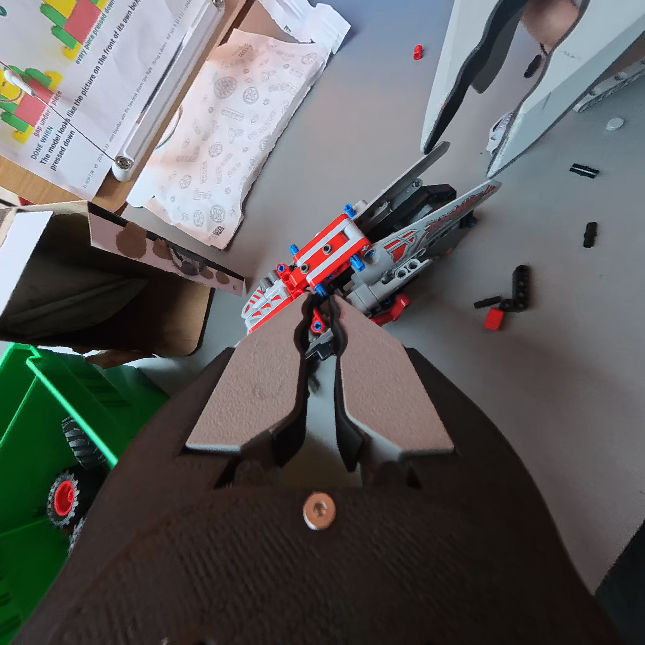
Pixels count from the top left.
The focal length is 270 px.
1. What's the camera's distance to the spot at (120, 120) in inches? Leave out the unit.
10.5
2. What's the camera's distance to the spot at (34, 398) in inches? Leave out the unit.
9.7
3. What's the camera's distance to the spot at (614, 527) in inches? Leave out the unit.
5.8
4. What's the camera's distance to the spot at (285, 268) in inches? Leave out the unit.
6.5
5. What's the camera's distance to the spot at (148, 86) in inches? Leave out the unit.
10.6
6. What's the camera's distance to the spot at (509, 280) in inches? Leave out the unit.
7.6
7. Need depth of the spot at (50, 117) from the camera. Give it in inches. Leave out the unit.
9.7
